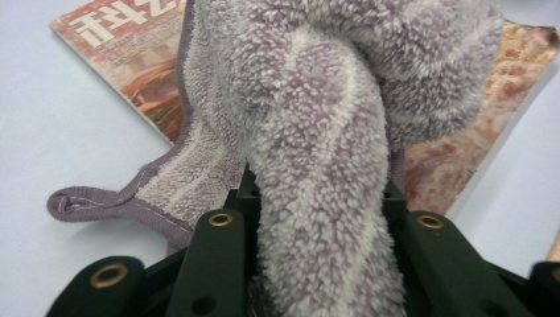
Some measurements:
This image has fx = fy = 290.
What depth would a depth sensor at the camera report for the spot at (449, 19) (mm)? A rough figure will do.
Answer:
72 millimetres
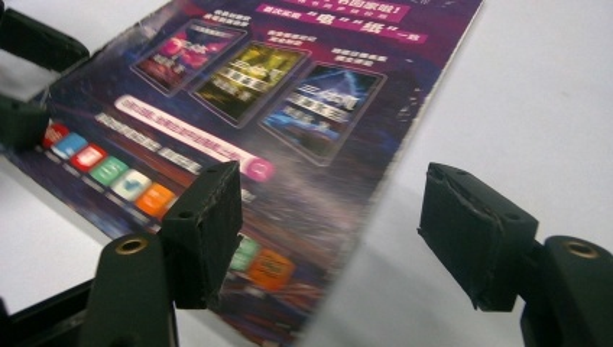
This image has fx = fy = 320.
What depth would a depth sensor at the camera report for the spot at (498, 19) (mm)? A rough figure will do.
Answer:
213 millimetres
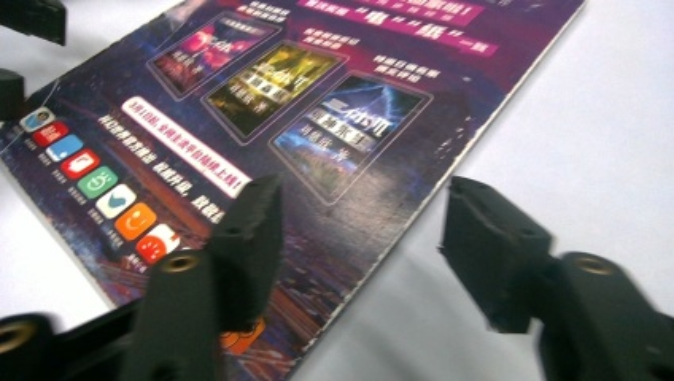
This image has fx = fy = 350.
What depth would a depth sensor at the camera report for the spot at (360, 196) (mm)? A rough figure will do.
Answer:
125 millimetres
